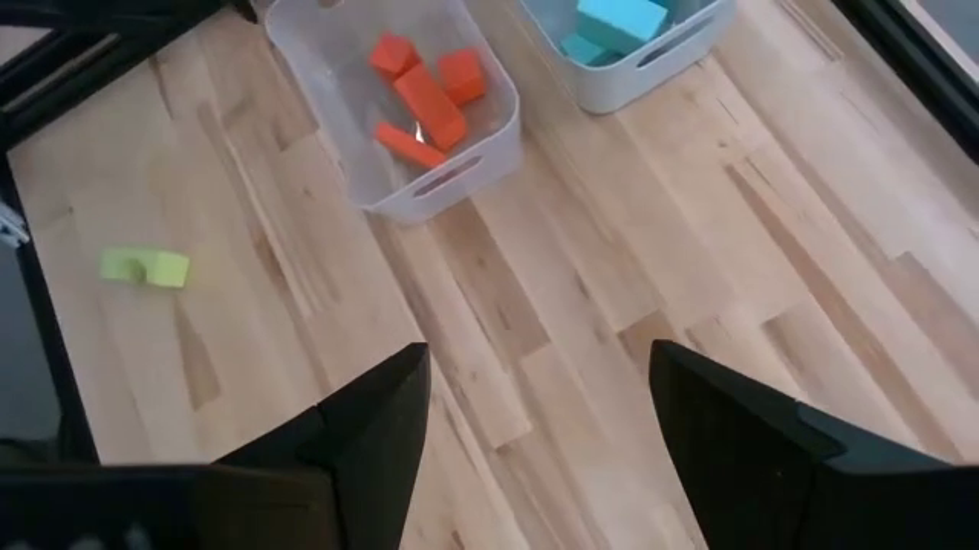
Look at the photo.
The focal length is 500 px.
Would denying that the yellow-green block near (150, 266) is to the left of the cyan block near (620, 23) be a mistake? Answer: Yes
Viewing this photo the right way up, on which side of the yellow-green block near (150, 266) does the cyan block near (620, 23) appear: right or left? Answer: Right
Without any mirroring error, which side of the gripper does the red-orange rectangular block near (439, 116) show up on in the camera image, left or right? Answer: Left
